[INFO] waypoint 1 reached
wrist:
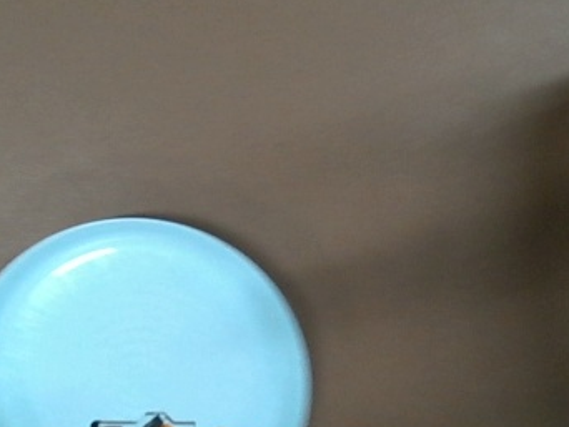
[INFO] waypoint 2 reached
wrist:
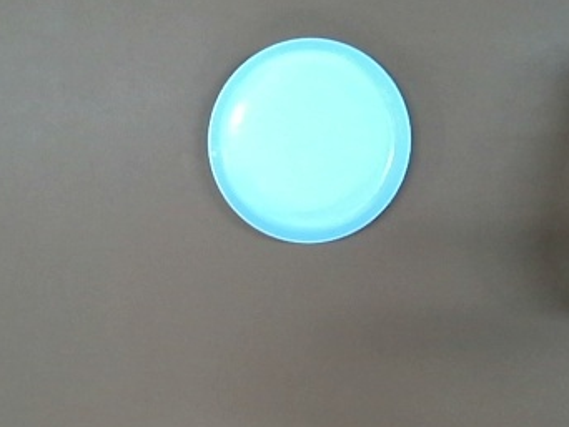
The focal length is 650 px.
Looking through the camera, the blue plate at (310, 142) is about 24.0 inches away.
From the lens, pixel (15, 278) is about 24.8 inches away.
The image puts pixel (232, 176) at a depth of 24.0 inches.
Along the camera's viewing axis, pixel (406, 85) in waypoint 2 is 24.1 inches out.
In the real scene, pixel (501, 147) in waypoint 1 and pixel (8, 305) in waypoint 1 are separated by 11.0 inches, point to point.
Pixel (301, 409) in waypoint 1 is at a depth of 13.6 inches.
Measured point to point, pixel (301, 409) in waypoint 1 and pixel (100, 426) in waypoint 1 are 8.2 inches apart.
